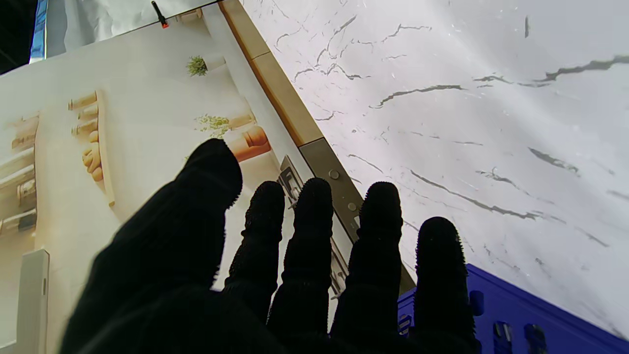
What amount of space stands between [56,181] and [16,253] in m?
0.201

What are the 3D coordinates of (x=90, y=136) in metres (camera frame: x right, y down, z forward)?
(-0.635, -0.147, 0.791)

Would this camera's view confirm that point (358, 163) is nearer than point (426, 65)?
No

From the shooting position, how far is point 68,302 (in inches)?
22.75

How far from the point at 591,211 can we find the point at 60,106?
3.987 feet

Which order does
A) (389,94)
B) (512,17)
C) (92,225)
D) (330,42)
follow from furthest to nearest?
(92,225)
(330,42)
(389,94)
(512,17)

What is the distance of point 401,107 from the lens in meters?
0.244

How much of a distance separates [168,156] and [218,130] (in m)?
0.153

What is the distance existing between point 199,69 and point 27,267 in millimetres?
707

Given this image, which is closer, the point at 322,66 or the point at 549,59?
the point at 549,59

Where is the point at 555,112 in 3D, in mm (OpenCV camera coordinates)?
(124, -36, 131)

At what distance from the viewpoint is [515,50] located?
13.5 centimetres

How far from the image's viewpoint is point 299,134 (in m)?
0.729

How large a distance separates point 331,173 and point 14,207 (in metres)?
0.848

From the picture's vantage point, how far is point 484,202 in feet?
0.654

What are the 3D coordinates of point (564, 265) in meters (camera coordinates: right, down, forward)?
(0.159, 0.048, 0.161)

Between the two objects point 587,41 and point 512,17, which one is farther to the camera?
point 512,17

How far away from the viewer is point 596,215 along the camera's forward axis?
5.20 inches

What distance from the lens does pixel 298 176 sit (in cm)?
66.2

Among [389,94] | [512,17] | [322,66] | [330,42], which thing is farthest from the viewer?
[322,66]

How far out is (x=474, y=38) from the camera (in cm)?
15.2

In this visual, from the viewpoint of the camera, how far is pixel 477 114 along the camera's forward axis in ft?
0.565

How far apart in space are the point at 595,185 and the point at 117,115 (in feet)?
3.348
